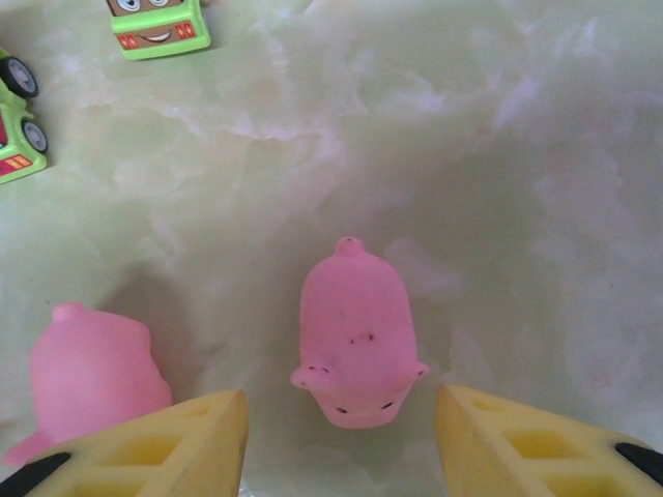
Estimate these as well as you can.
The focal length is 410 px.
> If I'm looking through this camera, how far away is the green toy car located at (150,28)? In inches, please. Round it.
5 in.
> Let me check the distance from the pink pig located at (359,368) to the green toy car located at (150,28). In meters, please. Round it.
approx 0.12 m
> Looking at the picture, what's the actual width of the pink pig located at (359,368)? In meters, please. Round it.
My estimate is 0.04 m.
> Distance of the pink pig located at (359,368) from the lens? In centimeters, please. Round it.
The pink pig located at (359,368) sits about 10 cm away.
